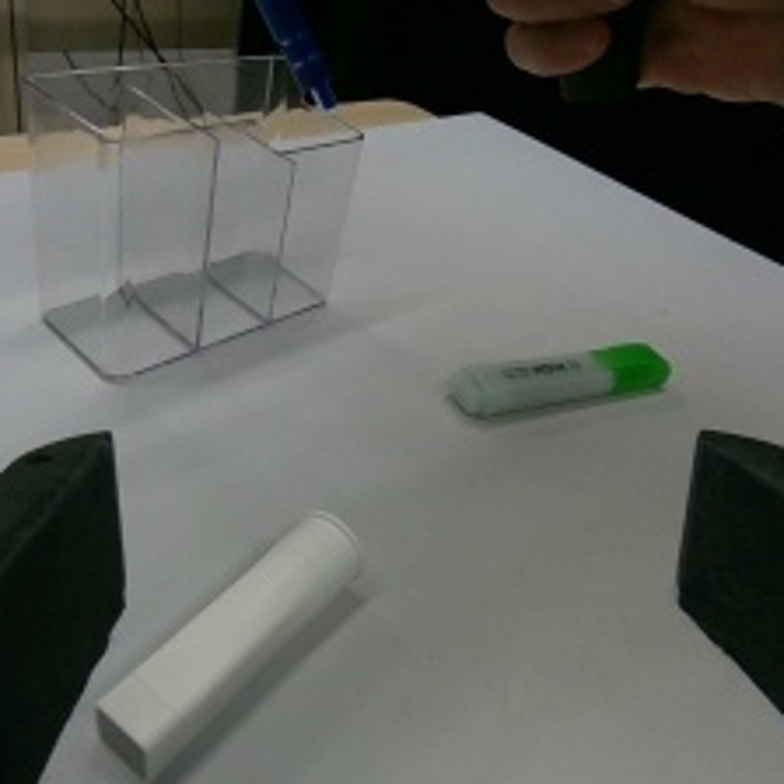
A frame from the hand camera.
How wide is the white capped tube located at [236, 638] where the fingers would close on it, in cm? ~2.2 cm.
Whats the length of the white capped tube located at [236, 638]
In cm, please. ~8.9 cm.
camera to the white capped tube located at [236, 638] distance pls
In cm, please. ~20.5 cm.
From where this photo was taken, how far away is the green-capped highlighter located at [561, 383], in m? ~0.348 m.
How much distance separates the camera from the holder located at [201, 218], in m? ~0.286 m.
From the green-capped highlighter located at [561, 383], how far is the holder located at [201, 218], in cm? ~17.5 cm.
